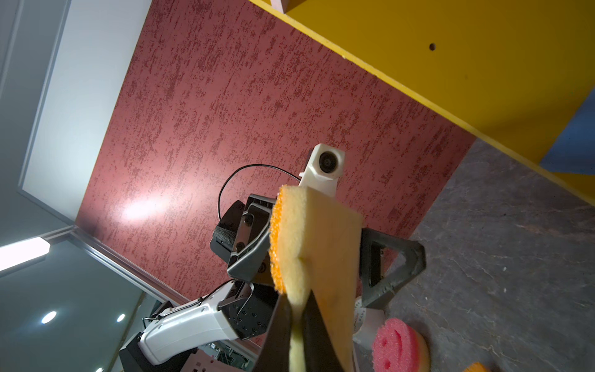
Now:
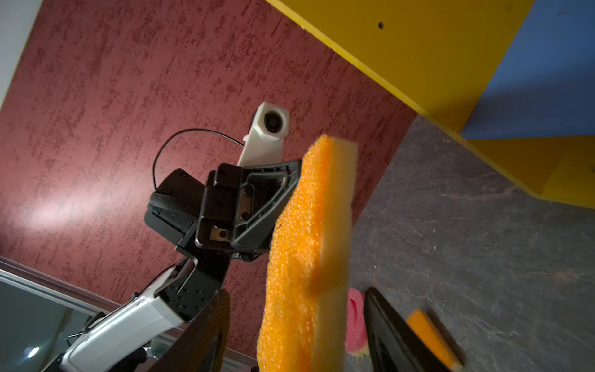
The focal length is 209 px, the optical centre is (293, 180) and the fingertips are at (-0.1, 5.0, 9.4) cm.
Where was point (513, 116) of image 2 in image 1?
out of view
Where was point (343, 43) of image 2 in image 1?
[386, 70]
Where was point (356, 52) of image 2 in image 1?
[401, 79]
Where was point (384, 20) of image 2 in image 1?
[436, 41]
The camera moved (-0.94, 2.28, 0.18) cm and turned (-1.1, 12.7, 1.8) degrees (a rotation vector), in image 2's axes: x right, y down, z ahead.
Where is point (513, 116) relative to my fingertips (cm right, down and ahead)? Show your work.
Match in image 1: out of view, so can't triangulate
Estimated depth ≈ 17.6 cm
Right of the camera ≈ 18.6 cm
Down from the camera ≈ -5.1 cm
From the fingertips = (right, down, depth) - fingertips = (18.6, -5.1, 17.6) - (-0.1, 5.0, 9.4) = (18.7, -10.1, 8.2) cm
Between the fingers? no
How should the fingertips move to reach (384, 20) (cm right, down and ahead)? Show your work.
Match in image 1: (436, 41)
Lens distortion: small, but non-square pixels can throw off triangulation
Estimated depth ≈ 19.8 cm
Right of the camera ≈ 8.6 cm
Down from the camera ≈ -14.2 cm
From the fingertips = (right, down, depth) - fingertips = (8.6, -14.2, 19.8) - (-0.1, 5.0, 9.4) = (8.7, -19.2, 10.4) cm
Between the fingers? no
